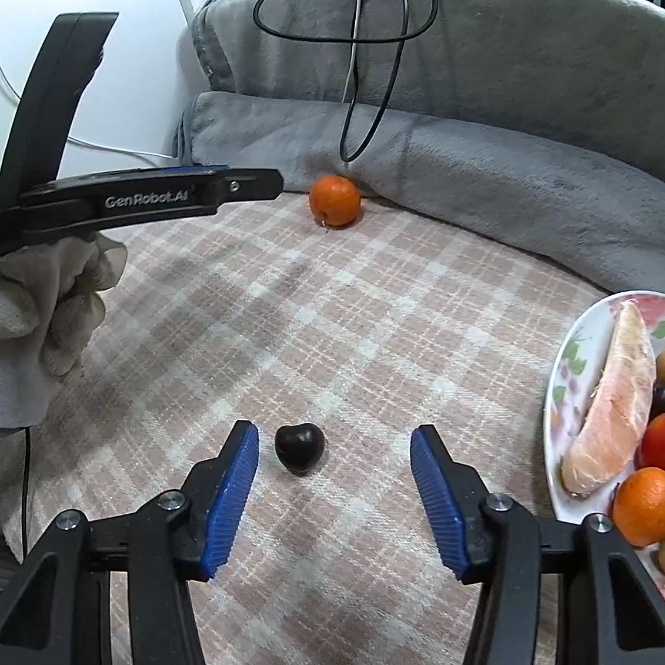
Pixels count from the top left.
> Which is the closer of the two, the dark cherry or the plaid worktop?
The dark cherry, I think.
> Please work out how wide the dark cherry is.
2.4 centimeters wide.
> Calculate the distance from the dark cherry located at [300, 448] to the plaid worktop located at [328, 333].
Estimated: 7.9 centimeters.
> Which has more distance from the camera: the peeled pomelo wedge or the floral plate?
The floral plate is further.
